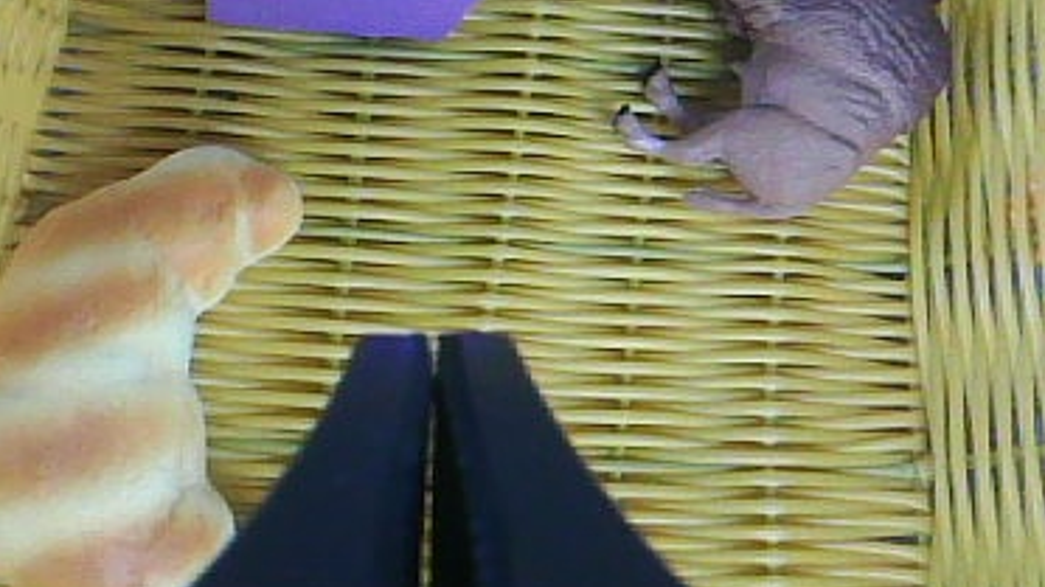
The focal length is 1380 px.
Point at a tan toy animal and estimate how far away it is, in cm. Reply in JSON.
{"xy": [849, 60], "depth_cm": 32.2}
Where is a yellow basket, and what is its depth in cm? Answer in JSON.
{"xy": [931, 425], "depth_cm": 32.4}
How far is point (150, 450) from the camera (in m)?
0.266
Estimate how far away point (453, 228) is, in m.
0.328
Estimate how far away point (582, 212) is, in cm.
33.3
